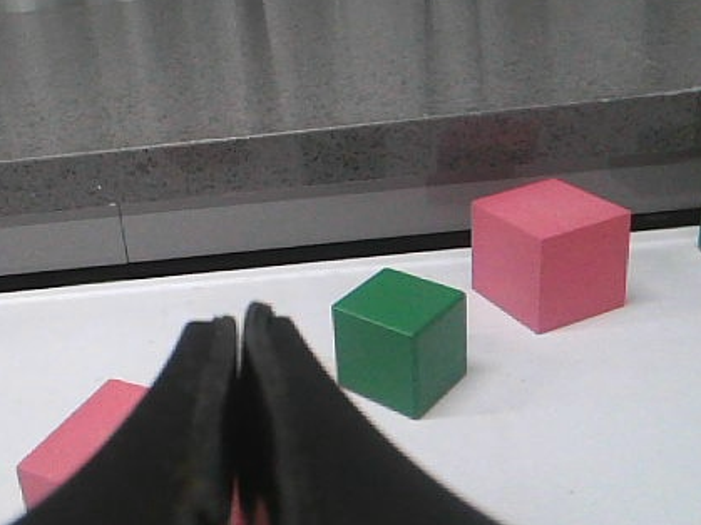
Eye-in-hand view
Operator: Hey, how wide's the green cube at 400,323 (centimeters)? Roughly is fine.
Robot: approx. 7 cm
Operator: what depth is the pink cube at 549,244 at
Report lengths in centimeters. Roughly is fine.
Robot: approx. 44 cm
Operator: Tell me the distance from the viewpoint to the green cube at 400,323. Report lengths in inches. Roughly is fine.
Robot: approx. 16 in
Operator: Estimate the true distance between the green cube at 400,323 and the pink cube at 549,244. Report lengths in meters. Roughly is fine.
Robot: approx. 0.10 m
